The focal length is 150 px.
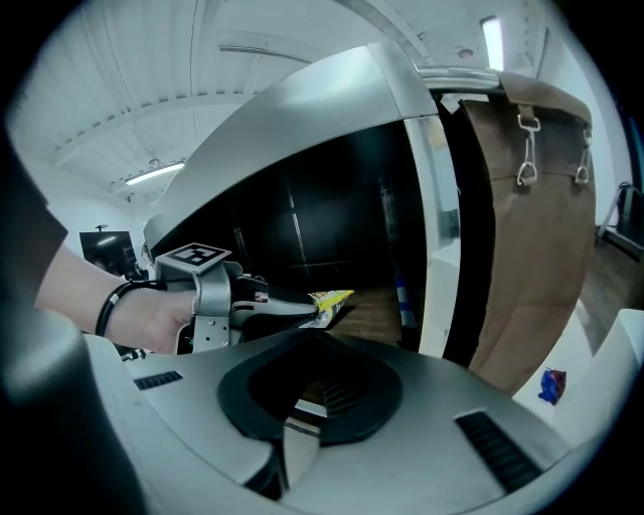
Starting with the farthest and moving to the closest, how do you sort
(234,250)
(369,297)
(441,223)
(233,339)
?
(234,250) → (369,297) → (233,339) → (441,223)

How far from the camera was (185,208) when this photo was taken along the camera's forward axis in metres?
0.18

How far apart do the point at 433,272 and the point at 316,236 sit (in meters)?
0.52

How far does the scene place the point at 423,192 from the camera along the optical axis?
0.271 ft

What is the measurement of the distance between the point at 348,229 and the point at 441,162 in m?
0.47

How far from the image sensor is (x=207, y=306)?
0.344ft

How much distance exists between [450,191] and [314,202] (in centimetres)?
52.0

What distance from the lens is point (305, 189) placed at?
1.830 ft

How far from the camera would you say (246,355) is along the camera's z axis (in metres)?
0.07

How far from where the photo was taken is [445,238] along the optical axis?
0.280 ft

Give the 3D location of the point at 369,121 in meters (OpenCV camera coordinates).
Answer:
(0.034, -0.088, 0.079)

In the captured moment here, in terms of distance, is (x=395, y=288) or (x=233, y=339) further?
(x=395, y=288)

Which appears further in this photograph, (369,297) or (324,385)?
(369,297)

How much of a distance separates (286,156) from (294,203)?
508 mm

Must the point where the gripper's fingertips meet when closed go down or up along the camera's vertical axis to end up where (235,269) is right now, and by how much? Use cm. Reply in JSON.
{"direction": "up", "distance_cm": 3.7}

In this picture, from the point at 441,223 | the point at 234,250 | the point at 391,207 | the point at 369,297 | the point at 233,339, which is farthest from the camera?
the point at 234,250

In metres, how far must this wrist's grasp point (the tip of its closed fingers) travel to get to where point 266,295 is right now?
0.07

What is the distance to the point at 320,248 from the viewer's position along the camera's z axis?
0.60m

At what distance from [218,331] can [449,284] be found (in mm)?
179

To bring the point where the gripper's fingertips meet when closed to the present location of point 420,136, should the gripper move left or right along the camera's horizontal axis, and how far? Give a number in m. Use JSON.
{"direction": "right", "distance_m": 0.071}

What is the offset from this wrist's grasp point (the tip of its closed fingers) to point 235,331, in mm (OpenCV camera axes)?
(-62, 11, 5)

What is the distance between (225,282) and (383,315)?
237mm

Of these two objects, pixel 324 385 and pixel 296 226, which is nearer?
pixel 324 385

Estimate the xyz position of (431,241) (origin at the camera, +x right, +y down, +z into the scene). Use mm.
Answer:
(76, -9, 90)

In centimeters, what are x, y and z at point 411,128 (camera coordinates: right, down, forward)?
(5.8, -8.0, 7.1)

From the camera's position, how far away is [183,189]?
0.17 m

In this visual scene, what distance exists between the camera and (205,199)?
15.5 cm
